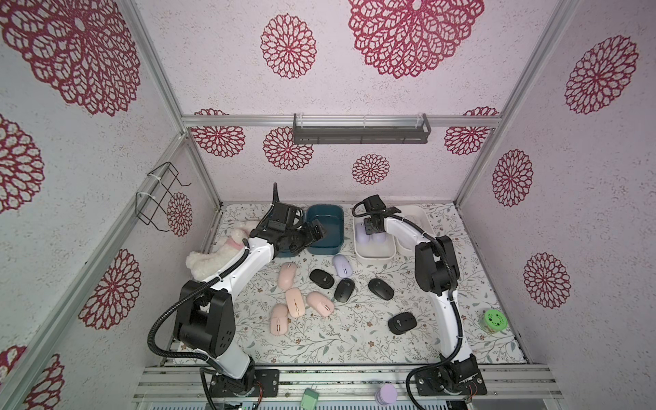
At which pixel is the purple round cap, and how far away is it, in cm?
(386, 394), 65.9 cm
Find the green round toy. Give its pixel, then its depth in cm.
(494, 320), 83.0 cm
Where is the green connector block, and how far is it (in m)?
(310, 398), 0.711 m
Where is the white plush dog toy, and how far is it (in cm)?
(194, 260), 95.3 cm
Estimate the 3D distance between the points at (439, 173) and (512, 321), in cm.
65.4
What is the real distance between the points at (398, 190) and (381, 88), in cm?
50.2
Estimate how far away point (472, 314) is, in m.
0.890
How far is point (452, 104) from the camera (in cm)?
92.4
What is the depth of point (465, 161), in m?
1.114
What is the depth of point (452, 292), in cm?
64.5
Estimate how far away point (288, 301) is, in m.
0.905
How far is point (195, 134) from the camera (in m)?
0.999
